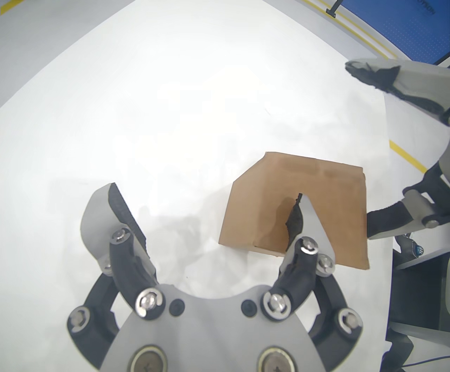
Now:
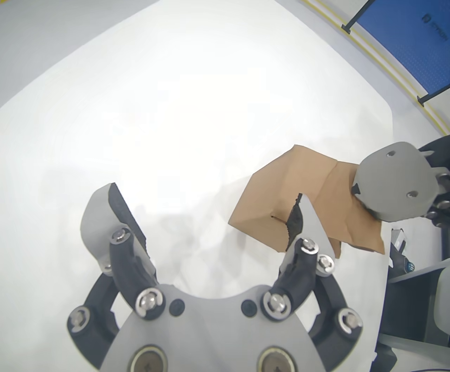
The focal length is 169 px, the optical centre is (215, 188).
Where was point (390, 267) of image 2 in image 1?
[397, 253]
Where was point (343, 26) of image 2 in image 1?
[327, 11]
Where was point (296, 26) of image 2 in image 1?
[275, 17]
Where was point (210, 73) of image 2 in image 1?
[186, 77]
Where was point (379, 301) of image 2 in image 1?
[385, 292]
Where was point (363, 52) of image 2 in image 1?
[350, 34]
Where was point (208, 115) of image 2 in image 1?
[187, 121]
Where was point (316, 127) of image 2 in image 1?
[303, 119]
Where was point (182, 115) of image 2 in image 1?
[160, 124]
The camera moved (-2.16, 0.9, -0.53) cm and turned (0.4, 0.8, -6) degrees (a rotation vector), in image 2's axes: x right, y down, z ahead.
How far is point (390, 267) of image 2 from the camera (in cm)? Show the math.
Same point in image 1: (397, 253)
Lens distortion: too large to triangulate
Estimated depth ~ 59.7 cm
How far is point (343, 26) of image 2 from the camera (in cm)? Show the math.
Same point in image 1: (327, 11)
Lens distortion: too large to triangulate
Estimated depth ~ 186.3 cm
